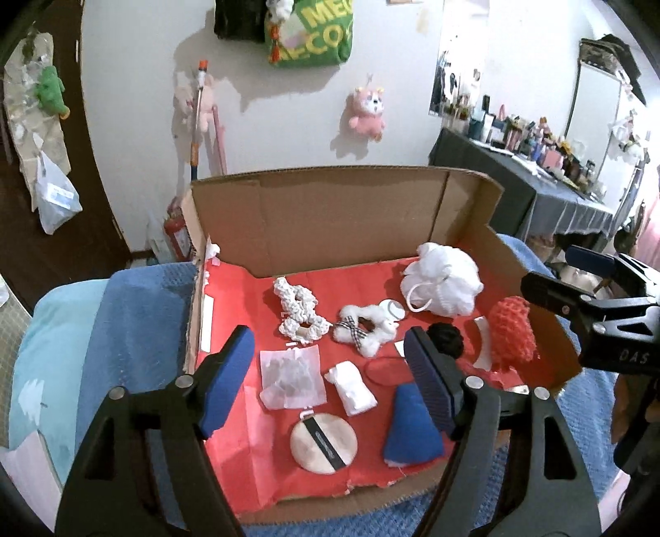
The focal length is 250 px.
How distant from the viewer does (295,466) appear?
0.156 m

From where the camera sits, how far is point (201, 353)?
187mm

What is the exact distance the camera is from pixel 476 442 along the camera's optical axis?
0.044 metres

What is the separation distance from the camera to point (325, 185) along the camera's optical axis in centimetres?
24.4

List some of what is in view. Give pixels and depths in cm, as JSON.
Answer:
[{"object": "shallow cardboard box", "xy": [351, 215], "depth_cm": 27.7}]

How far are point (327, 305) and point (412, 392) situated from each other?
0.438 ft

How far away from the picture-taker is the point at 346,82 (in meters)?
0.897

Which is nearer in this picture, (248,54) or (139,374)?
(139,374)

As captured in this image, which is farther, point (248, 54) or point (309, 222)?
point (248, 54)

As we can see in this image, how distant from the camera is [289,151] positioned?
108.8cm

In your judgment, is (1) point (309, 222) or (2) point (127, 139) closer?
(1) point (309, 222)

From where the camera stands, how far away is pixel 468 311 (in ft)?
0.820

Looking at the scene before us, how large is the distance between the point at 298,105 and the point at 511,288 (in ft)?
3.440

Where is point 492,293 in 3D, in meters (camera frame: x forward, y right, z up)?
(0.285, 0.219, -0.039)

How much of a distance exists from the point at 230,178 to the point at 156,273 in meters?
0.200

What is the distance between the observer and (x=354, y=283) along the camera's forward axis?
31.0 centimetres

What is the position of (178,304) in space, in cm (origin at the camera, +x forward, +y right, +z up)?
(27.0, -18.2, -5.0)

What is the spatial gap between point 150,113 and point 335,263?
3.801ft
